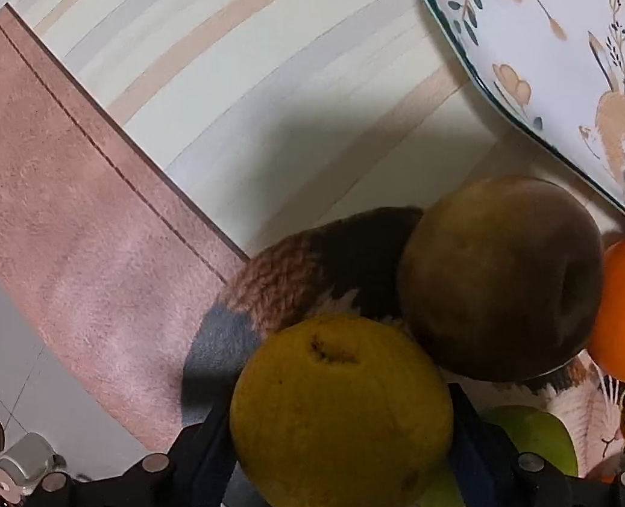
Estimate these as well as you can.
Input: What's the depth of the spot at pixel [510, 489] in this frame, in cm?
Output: 5.9
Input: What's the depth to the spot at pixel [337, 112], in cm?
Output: 13.0
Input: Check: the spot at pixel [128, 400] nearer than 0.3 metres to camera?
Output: yes
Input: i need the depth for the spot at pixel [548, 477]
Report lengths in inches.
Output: 2.2
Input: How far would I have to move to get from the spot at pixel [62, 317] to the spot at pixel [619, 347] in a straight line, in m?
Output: 0.220
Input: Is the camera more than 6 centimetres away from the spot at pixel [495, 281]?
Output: yes
